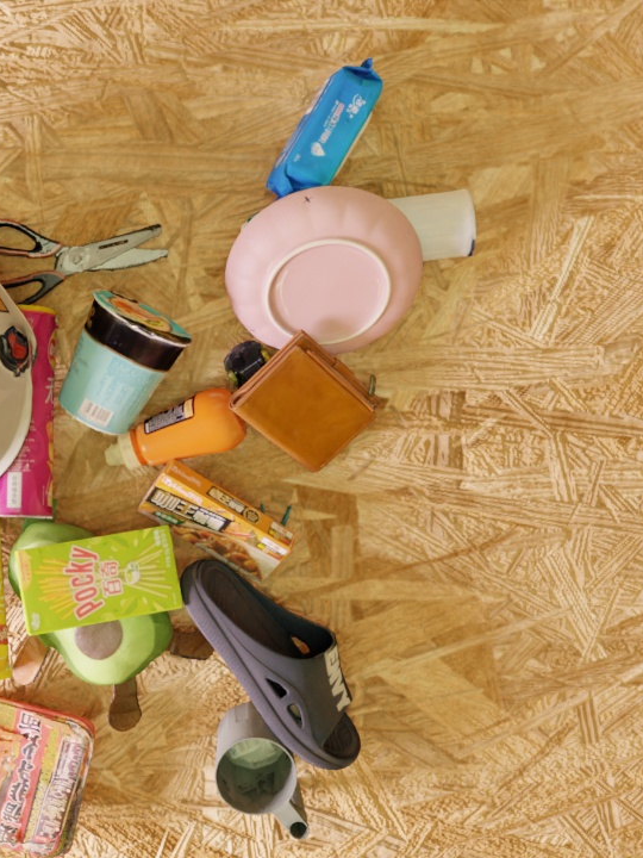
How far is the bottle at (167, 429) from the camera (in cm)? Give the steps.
Endpoints: (108, 464), (232, 410)
Real size ~ 14.0 cm
Apparent size = sqrt((232 - 108)**2 + (464 - 410)**2) = 135 px
Focal length ~ 1090 px
Distance from the camera = focal length * real size / apparent size = 1090 * 14.0 / 135 = 113.0 cm
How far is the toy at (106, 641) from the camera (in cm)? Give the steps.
Endpoints: (27, 520), (127, 730)
Real size ~ 24.2 cm
Apparent size = sqrt((127 - 27)**2 + (730 - 520)**2) = 233 px
Distance from the camera = focal length * real size / apparent size = 1090 * 24.2 / 233 = 113.2 cm
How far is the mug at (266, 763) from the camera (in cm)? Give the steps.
Endpoints: (233, 707), (304, 837)
Real size ~ 15.6 cm
Apparent size = sqrt((304 - 233)**2 + (837 - 707)**2) = 148 px
Distance from the camera = focal length * real size / apparent size = 1090 * 15.6 / 148 = 114.9 cm
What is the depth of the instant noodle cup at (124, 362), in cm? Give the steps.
Endpoints: (151, 307), (76, 420)
Real size ~ 13.6 cm
Apparent size = sqrt((151 - 76)**2 + (420 - 307)**2) = 136 px
Distance from the camera = focal length * real size / apparent size = 1090 * 13.6 / 136 = 109.0 cm
